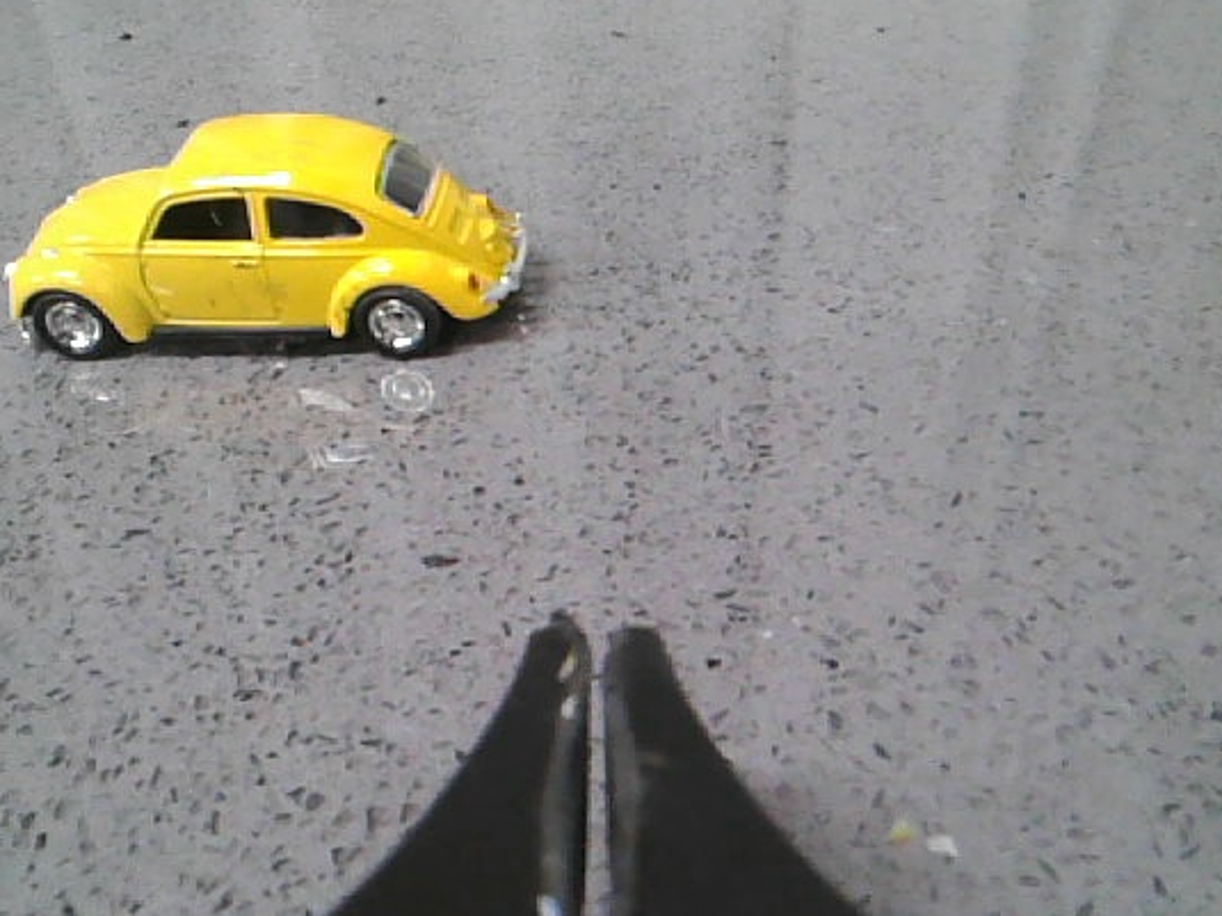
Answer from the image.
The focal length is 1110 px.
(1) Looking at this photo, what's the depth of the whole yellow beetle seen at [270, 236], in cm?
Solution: 22.8 cm
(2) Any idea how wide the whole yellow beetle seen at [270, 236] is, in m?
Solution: 0.047 m
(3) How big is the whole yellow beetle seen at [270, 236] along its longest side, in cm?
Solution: 10.6 cm
